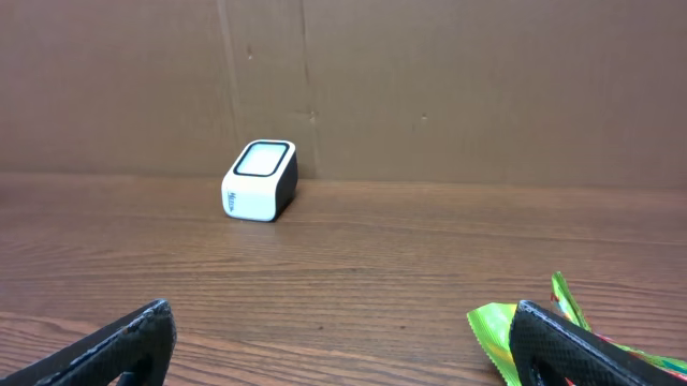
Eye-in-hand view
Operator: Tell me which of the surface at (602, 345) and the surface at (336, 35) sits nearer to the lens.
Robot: the surface at (602, 345)
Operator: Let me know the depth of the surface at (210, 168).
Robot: 27.4 inches
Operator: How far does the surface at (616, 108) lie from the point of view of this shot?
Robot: 20.5 inches
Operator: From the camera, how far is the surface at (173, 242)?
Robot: 19.0 inches
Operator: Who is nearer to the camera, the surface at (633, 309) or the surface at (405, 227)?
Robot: the surface at (633, 309)
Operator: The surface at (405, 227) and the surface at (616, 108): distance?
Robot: 14.7 inches
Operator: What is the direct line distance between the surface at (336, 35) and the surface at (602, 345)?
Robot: 22.1 inches
